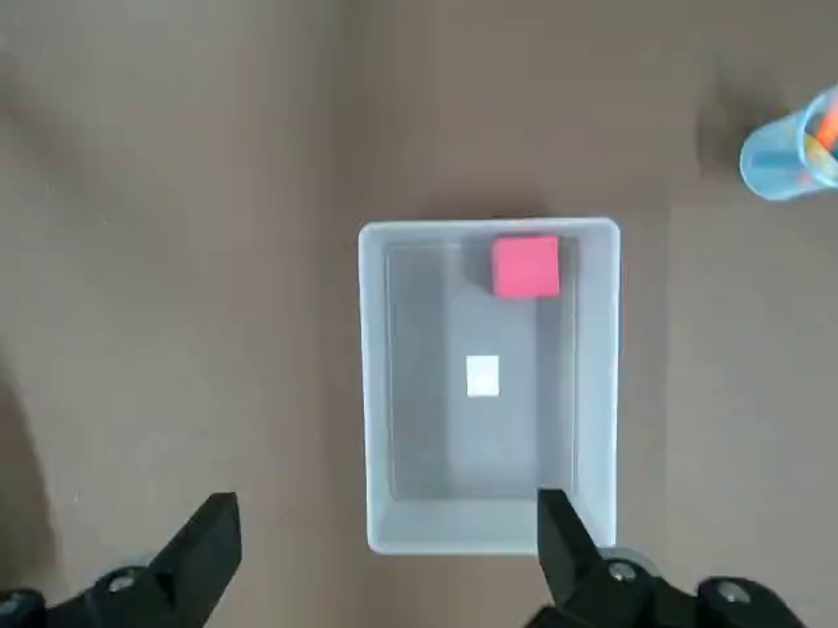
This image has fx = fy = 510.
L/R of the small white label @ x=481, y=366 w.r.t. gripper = Right
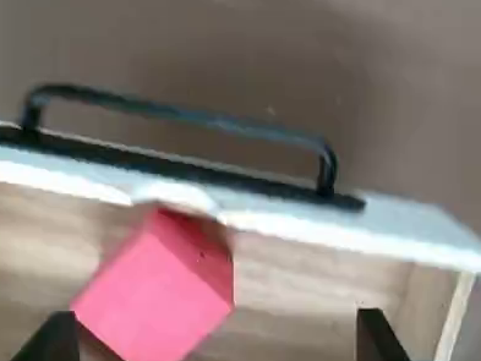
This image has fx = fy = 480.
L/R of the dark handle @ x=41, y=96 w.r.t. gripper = Left
